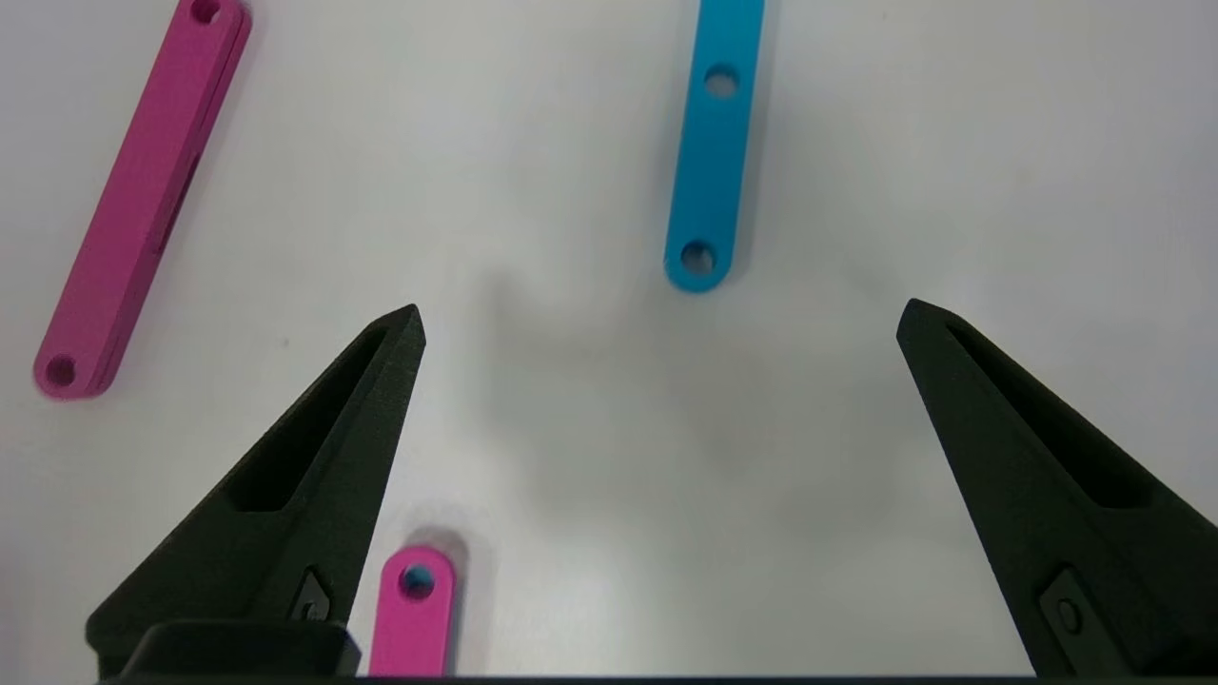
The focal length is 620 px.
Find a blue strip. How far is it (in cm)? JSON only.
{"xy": [715, 144], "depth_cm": 17.0}
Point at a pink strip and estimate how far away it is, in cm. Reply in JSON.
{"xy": [144, 201], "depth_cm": 17.6}
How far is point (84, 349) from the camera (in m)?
0.173
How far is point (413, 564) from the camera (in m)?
0.163
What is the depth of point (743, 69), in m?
0.171
